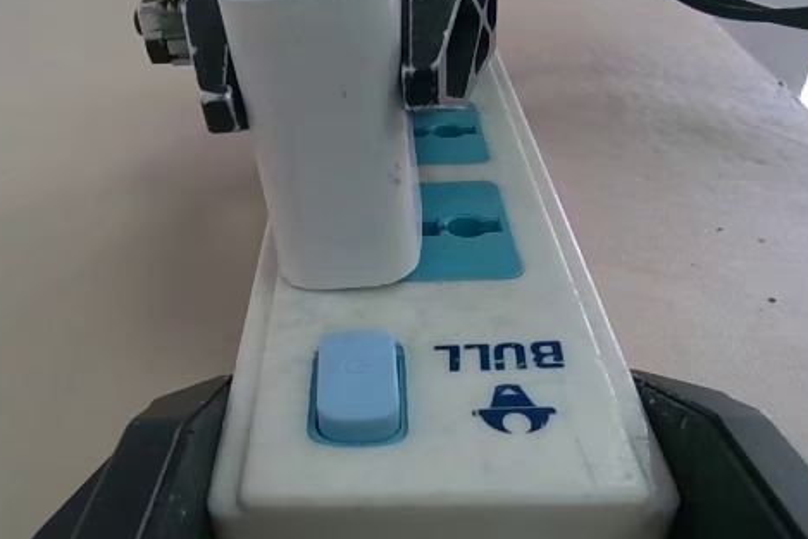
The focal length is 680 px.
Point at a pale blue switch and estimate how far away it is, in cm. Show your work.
Position in the image: (357, 393)
Edge pixels: (314, 390), (398, 384)
Apparent span = √((398 − 314)² + (390 − 384)²) = 84 px
Physical span ≈ 1.1 cm
Depth = focal length × physical span / apparent span = 680 × 1.1 / 84 = 8.9 cm
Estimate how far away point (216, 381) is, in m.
0.10
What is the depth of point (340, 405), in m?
0.09
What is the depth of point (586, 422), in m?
0.09
